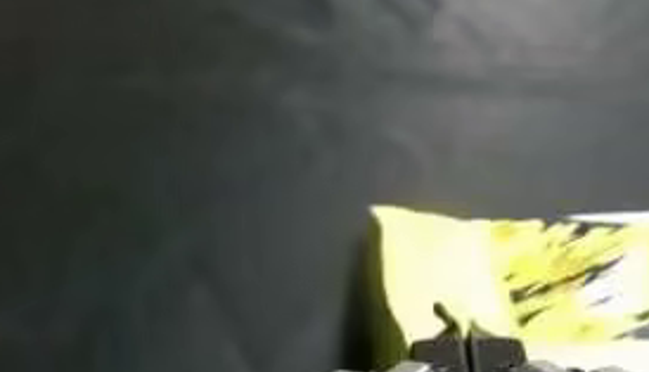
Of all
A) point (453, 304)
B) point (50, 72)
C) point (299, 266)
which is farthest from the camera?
point (50, 72)

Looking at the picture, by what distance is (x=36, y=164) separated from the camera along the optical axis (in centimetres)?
35.4

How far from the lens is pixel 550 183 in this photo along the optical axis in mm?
359

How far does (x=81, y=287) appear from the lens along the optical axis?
304 millimetres

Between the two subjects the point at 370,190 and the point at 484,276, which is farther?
the point at 370,190

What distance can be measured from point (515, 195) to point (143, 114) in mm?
180

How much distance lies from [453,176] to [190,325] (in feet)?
0.457

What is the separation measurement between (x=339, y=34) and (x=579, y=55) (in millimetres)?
142

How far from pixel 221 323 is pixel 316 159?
0.331 ft

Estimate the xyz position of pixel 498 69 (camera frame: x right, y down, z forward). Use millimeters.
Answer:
(99, -65, 429)

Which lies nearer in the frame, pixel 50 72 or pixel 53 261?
pixel 53 261

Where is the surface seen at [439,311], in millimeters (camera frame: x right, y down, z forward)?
(41, 44, 275)

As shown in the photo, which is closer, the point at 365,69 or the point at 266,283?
the point at 266,283

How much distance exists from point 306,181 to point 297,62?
95 mm

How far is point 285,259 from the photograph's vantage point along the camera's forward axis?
31.9cm

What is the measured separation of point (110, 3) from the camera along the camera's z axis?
458 millimetres

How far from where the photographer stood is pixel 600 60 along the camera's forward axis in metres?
0.441

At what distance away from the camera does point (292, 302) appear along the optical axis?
302 mm

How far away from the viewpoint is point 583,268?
28.6cm

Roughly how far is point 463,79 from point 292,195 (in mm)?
131

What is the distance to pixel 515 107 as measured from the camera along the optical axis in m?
0.403

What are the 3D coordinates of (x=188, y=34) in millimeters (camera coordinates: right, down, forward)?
(-73, -83, 440)

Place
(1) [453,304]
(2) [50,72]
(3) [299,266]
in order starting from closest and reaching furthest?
(1) [453,304] < (3) [299,266] < (2) [50,72]
